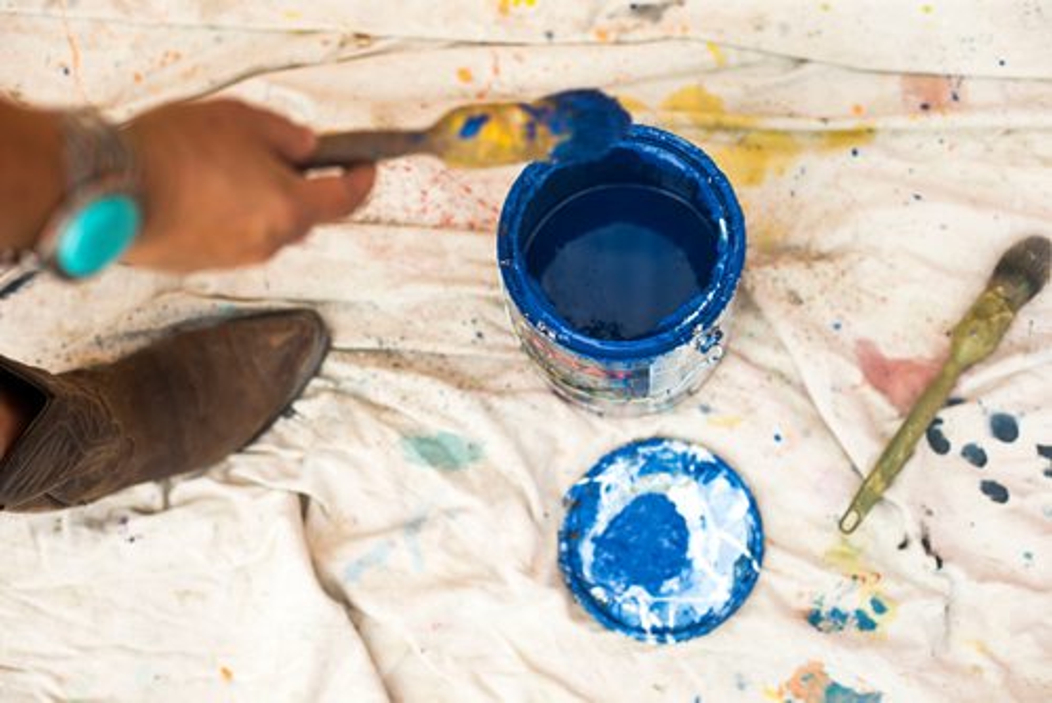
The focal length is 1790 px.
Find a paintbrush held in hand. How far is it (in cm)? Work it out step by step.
Location: (493, 133)
Endpoints: (304, 167), (628, 121)
Apparent size = √((628 - 304)² + (167 - 121)²) = 327 px
Physical size ≈ 19.7 cm
Distance = focal length · physical size / apparent size = 1790 · 19.7 / 327 = 107.8 cm
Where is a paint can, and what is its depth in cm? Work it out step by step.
Location: (623, 270)
Endpoints: (609, 413), (638, 125)
Apparent size = √((638 - 609)² + (413 - 125)²) = 289 px
Physical size ≈ 20.7 cm
Distance = focal length · physical size / apparent size = 1790 · 20.7 / 289 = 128.2 cm
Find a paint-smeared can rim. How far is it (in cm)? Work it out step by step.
Location: (684, 312)
Endpoints: (508, 289), (743, 224)
Apparent size = √((743 - 508)² + (289 - 224)²) = 244 px
Physical size ≈ 16.4 cm
Distance = focal length · physical size / apparent size = 1790 · 16.4 / 244 = 120.3 cm
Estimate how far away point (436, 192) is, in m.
1.394
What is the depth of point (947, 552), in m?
1.314
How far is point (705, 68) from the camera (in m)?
1.383
